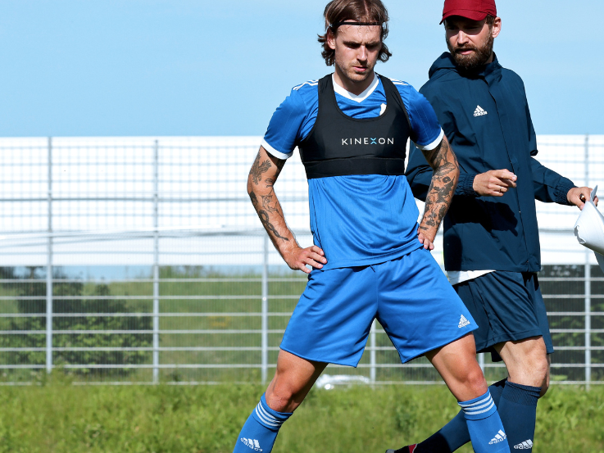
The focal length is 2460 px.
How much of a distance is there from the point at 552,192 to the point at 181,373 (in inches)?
706

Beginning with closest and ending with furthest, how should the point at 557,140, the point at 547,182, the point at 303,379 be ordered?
the point at 303,379 → the point at 547,182 → the point at 557,140

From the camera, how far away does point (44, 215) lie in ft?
101

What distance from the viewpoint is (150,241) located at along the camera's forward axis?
3102cm

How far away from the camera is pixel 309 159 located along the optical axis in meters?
11.1

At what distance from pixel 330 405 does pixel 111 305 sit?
7.79m

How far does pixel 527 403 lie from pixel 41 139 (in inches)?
738

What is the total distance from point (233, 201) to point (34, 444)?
746cm

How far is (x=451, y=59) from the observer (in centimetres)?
1286

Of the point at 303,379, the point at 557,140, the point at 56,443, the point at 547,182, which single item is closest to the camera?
the point at 303,379

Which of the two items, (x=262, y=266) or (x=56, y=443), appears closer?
(x=56, y=443)

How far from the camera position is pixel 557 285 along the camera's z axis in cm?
3136

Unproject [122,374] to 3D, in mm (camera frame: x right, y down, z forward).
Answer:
(-2240, 1851, 30740)

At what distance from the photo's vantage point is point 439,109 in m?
12.7

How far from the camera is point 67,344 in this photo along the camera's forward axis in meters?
31.6

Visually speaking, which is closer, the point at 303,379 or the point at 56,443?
the point at 303,379

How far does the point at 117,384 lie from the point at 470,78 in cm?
1359

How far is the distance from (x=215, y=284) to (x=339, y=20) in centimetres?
2071

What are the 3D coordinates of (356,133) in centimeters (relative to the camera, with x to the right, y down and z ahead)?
(25, -41, 1097)

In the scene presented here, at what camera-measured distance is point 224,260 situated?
31.1m

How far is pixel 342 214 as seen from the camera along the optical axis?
10.9 m

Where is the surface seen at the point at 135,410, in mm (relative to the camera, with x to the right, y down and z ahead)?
(-1633, 1810, 24182)

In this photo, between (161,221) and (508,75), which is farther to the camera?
(161,221)
